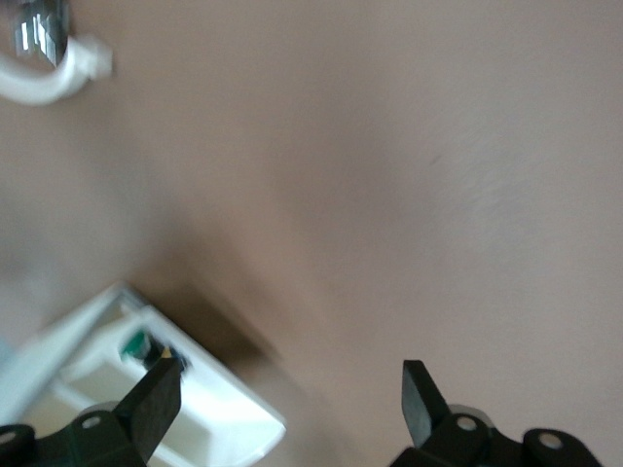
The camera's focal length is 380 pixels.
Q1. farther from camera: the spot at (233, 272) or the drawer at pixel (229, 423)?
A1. drawer at pixel (229, 423)

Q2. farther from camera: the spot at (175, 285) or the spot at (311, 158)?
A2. spot at (175, 285)

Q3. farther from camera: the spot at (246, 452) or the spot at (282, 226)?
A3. spot at (246, 452)

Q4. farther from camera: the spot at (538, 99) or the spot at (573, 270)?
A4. spot at (573, 270)

